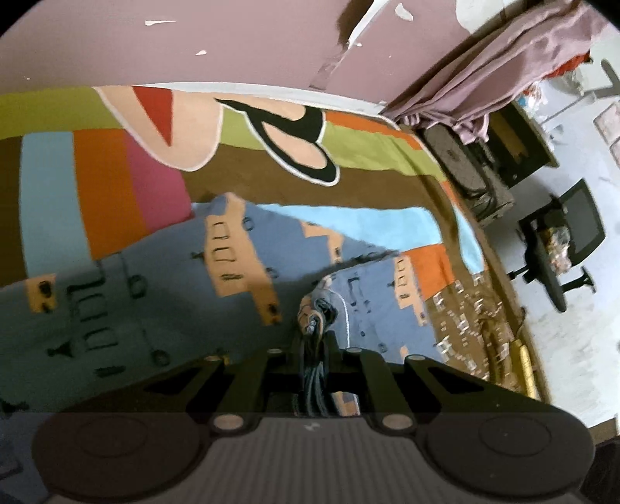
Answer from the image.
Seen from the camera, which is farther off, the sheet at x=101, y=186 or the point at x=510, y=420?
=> The sheet at x=101, y=186 is further.
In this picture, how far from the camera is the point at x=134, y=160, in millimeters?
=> The point at x=134, y=160 sits about 158 mm away.
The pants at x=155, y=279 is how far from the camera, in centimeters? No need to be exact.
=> The depth is 13 cm.
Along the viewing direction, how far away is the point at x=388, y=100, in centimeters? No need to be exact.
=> It's roughly 61 cm from the lens.
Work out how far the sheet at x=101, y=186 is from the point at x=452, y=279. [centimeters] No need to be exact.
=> About 47 cm, straight-line.
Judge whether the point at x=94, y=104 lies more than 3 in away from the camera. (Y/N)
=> Y
